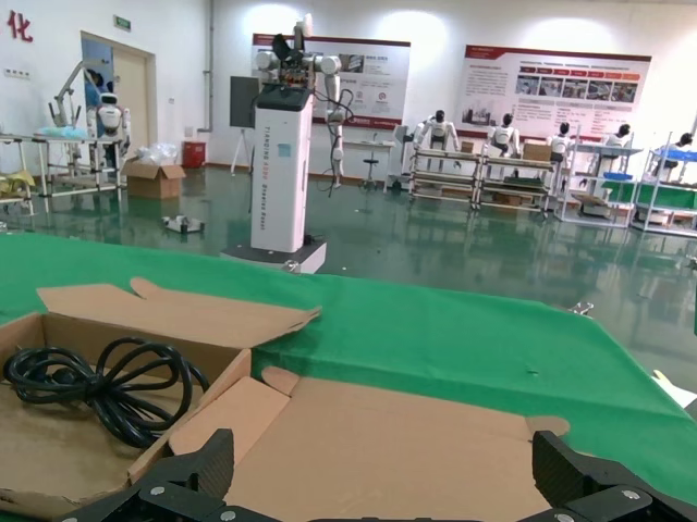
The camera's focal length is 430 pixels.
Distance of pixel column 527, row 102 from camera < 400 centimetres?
No.
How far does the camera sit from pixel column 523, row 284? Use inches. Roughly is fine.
Around 135 inches.
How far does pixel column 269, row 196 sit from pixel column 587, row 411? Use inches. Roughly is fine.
Around 89 inches.
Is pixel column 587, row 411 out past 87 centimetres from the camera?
No.
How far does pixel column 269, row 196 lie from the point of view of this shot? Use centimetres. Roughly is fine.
Around 253 centimetres.
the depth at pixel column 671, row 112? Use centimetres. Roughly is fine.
Around 572 centimetres.
